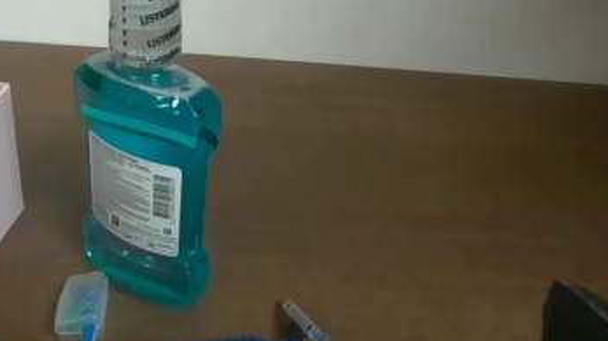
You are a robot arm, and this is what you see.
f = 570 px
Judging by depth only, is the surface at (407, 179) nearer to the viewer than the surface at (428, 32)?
Yes
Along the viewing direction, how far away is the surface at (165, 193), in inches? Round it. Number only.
11
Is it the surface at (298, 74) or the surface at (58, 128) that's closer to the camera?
surface at (58, 128)
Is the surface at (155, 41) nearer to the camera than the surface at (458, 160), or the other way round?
surface at (155, 41)
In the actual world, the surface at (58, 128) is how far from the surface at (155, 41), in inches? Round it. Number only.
10
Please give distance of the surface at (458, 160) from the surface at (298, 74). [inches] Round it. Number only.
8
